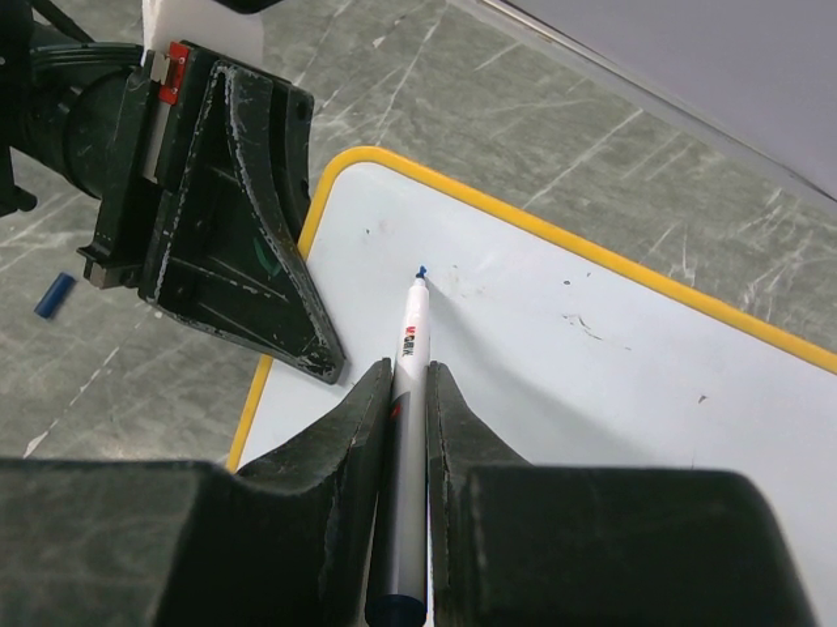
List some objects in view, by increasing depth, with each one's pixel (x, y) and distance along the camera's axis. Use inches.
whiteboard with yellow edge: [572, 350]; 7.5 in
blue marker cap: [58, 291]; 17.7 in

